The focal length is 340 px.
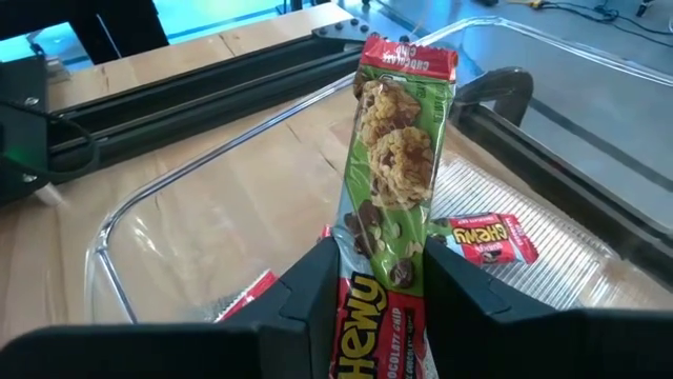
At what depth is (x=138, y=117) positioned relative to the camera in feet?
0.97

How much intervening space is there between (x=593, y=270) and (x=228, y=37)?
0.41 meters

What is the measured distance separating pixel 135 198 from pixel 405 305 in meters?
0.23

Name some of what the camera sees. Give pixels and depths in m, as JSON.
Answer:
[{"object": "green granola bar", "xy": [394, 179], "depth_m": 0.103}, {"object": "red bar", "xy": [484, 237], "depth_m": 0.204}]

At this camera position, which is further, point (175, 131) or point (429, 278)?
point (175, 131)

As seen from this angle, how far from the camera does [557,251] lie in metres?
0.21

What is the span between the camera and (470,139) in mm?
279

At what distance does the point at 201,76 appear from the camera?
317 millimetres

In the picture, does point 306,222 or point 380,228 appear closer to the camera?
point 380,228

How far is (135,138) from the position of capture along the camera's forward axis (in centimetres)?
27.6

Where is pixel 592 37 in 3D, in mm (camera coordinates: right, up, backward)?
(1603, 986, -2167)

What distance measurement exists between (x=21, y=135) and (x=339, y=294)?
0.30 metres

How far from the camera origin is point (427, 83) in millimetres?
112

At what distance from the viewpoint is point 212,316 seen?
0.19 metres

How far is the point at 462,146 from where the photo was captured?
27.4cm

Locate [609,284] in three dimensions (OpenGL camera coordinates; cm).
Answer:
(15.5, -5.5, -19.6)

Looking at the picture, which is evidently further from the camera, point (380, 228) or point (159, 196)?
point (159, 196)

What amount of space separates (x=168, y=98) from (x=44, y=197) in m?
0.12
